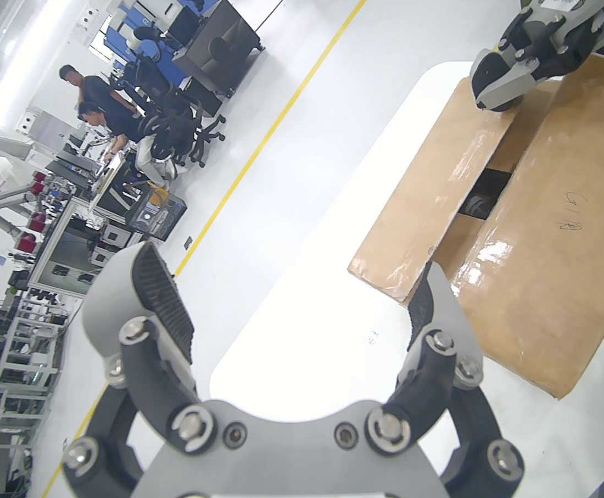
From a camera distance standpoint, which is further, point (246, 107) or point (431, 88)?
point (246, 107)

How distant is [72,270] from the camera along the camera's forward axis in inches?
112.34

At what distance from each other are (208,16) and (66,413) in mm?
4974

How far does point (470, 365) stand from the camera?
0.266 ft

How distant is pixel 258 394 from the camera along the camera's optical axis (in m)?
0.566

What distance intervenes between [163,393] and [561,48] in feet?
1.083

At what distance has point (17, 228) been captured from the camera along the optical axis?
2.744m

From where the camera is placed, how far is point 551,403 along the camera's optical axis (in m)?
0.301

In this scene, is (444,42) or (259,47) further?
(259,47)

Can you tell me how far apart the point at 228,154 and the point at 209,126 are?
2.304 feet

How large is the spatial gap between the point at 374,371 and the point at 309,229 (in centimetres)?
114.5

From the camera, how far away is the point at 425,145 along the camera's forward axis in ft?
1.151

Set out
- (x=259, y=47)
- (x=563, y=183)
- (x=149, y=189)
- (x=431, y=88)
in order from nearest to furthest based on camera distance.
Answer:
(x=563, y=183), (x=431, y=88), (x=149, y=189), (x=259, y=47)

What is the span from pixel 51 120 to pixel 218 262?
5.127 meters

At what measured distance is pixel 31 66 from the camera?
14.001ft

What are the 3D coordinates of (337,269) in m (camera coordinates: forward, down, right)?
(0.563, 0.044, 0.076)

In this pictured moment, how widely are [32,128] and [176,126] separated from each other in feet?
12.755

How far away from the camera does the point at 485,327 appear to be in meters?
0.240

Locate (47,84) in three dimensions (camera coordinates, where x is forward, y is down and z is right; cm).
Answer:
(427.1, -299.5, -461.4)

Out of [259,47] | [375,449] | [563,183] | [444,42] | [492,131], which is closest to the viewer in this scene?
[375,449]

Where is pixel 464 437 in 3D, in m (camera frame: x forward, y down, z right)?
(0.072, 0.054, 0.047)

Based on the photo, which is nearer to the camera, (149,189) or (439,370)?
(439,370)

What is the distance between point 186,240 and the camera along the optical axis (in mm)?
2484
